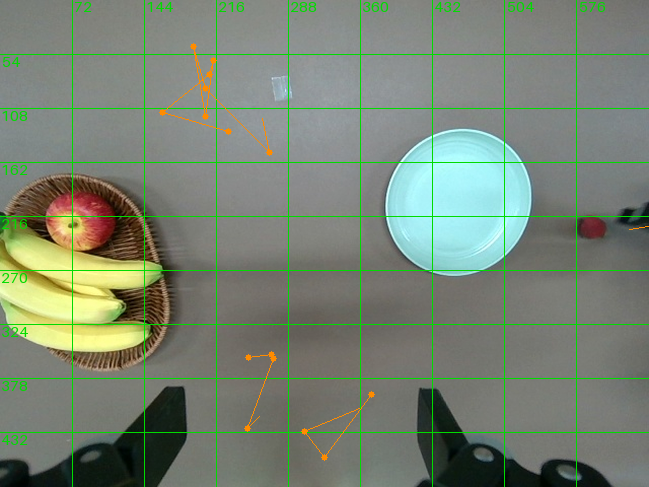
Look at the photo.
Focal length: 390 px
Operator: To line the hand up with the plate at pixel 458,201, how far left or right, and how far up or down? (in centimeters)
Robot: right: 19.0 cm, then up: 9.3 cm
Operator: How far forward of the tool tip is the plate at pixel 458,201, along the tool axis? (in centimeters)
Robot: about 38.6 cm
